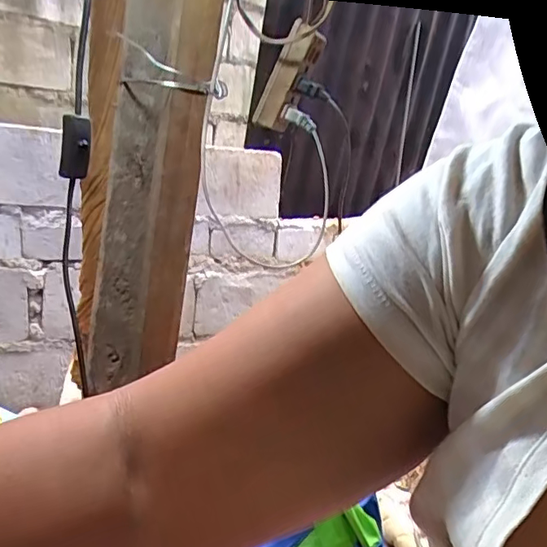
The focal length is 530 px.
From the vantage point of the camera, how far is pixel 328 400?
234mm

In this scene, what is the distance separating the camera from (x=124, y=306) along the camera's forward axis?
1.805 ft

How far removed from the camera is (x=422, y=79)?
173.9cm

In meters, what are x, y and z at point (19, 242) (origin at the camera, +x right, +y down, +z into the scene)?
(-0.630, -0.078, 1.302)

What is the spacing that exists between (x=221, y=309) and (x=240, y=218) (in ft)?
0.869

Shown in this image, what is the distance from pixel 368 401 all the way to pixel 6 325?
128.9 cm

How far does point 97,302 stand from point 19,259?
90.2 centimetres

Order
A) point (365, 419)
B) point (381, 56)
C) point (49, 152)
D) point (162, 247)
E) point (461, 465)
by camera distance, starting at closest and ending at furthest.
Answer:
point (461, 465) → point (365, 419) → point (162, 247) → point (49, 152) → point (381, 56)

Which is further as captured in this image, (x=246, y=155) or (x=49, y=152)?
(x=246, y=155)

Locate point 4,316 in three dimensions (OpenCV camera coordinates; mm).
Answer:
(-667, 106, 1305)

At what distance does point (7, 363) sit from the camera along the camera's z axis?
1.333 m

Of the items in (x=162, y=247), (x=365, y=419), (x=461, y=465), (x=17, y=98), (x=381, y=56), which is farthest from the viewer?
(x=17, y=98)

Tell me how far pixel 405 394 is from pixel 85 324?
0.569m

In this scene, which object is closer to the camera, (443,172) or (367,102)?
(443,172)

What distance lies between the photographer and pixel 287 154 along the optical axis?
5.525ft

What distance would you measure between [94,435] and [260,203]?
1.317 meters

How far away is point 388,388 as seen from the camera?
0.235 metres

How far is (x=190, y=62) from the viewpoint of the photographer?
19.00 inches

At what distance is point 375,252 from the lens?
0.236m

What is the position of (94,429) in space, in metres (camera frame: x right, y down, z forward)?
(-0.085, 0.074, 0.250)

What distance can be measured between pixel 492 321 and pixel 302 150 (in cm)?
161.3

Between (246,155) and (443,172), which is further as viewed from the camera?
(246,155)

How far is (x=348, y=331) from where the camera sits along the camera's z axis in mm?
231
